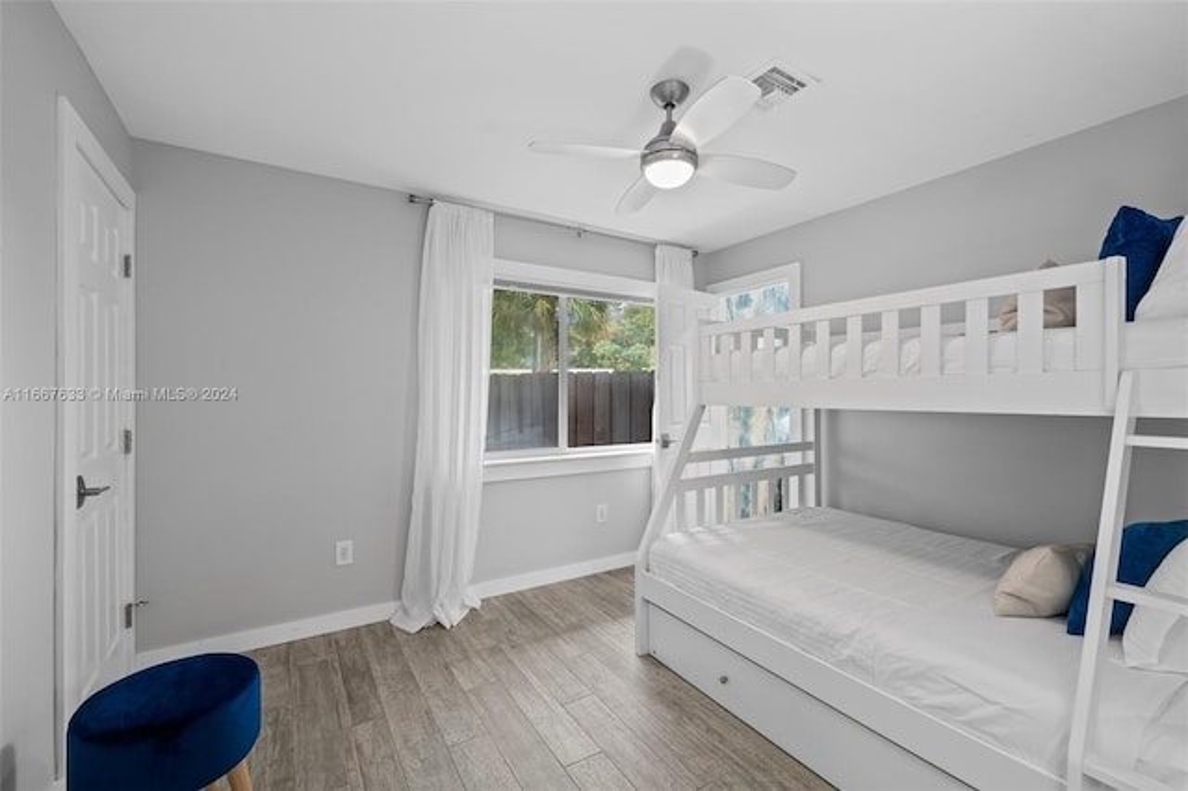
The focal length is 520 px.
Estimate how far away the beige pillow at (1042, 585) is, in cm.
167.7
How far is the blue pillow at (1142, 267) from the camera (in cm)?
161.3
